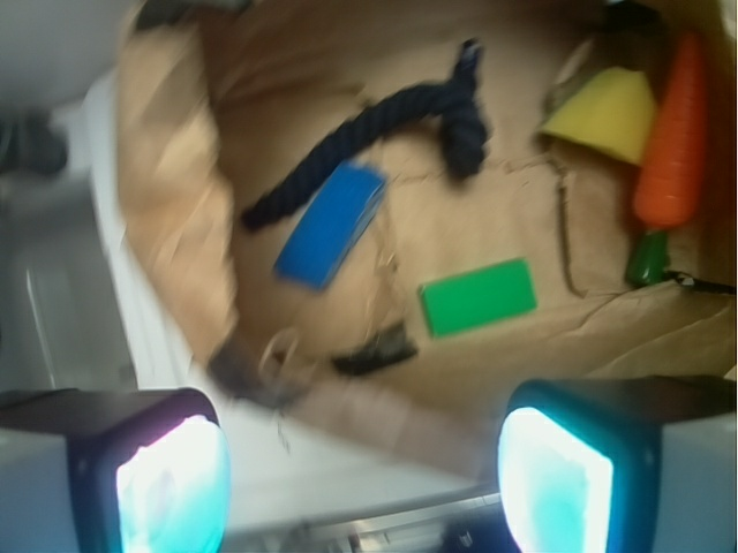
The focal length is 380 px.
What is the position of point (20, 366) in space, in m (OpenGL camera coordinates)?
(-0.297, -0.076, -0.316)

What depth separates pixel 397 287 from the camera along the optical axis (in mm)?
220

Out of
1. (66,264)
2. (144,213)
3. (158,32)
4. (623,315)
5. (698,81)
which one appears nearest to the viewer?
(158,32)

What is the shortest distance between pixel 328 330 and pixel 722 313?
0.627 feet

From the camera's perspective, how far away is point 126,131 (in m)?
0.114

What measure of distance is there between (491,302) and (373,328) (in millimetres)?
68

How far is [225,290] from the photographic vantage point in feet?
0.360

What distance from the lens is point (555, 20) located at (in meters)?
0.207

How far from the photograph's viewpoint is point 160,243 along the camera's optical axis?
4.60 inches

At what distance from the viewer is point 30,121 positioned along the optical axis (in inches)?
9.10

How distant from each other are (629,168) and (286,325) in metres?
0.221

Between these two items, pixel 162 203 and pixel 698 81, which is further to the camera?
pixel 698 81

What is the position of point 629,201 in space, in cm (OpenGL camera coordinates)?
(16.4, 4.8, -21.4)

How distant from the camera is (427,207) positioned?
22.2cm

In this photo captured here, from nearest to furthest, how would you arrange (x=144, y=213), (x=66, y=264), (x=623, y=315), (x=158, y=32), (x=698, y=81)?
(x=158, y=32) → (x=144, y=213) → (x=698, y=81) → (x=623, y=315) → (x=66, y=264)

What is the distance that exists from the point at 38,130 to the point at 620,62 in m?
0.361

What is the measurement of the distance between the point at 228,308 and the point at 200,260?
1.9cm

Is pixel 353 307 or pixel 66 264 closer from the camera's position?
pixel 353 307

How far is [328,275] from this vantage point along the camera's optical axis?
201 millimetres

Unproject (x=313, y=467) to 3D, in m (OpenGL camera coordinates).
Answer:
(-0.023, -0.115, -0.232)

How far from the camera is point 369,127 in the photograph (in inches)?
8.00

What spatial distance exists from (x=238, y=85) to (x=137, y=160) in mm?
118

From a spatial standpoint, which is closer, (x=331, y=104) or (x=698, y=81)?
(x=698, y=81)
